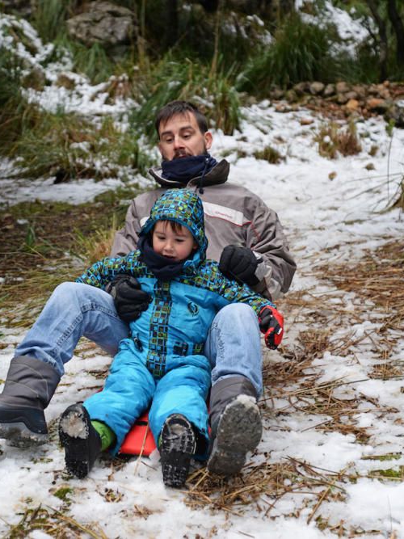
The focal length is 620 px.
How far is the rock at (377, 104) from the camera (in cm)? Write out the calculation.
Edges: (365, 102), (390, 106)
Physical span ≈ 29.6 cm
Span in the image = √((390 − 365)² + (106 − 102)²) = 25 px
Distance = focal length × physical span / span in the image = 620 × 29.6 / 25 = 734.1 cm
